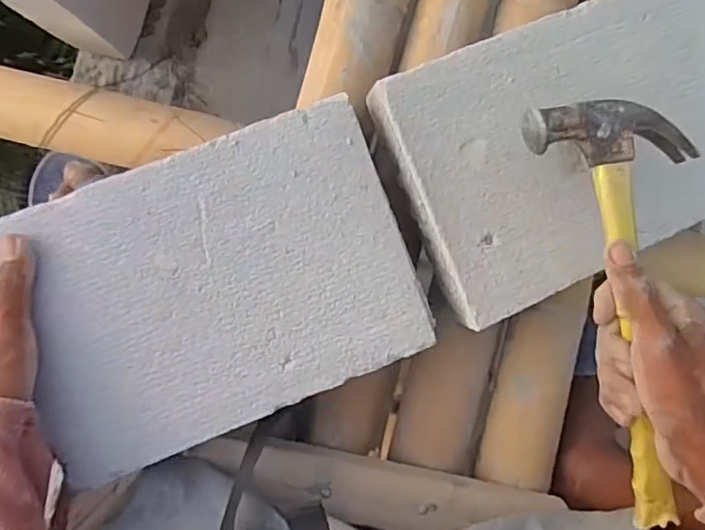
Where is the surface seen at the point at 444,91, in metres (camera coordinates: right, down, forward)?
(0.069, -0.129, 0.423)

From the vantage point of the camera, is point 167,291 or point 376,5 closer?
point 167,291

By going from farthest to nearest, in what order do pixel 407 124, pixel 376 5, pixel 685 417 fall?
pixel 376 5 > pixel 407 124 > pixel 685 417

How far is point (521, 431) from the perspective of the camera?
1.756 feet

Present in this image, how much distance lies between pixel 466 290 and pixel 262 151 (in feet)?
0.590

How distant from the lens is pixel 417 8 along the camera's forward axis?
1.716 feet

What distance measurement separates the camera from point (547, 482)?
0.541 meters

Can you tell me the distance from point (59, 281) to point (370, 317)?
0.218 metres

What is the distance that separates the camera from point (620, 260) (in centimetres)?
36.4

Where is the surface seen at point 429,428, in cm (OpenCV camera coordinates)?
(6.9, 14.0, 53.5)

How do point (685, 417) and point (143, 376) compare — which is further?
point (143, 376)

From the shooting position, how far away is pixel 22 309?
42.0 cm

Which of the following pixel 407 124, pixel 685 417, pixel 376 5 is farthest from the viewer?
pixel 376 5

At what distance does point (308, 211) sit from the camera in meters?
0.436

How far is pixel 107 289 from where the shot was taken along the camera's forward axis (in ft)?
1.440

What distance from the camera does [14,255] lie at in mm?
423

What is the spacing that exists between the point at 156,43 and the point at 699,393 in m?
0.628

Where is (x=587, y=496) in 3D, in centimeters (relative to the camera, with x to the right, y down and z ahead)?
(20.8, 20.1, 53.2)

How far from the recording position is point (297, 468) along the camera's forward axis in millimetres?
508

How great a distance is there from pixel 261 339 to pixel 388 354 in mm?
92

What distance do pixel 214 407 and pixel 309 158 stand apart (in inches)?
7.43

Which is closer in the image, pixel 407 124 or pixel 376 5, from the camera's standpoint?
pixel 407 124

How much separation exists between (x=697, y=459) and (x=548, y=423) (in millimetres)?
203
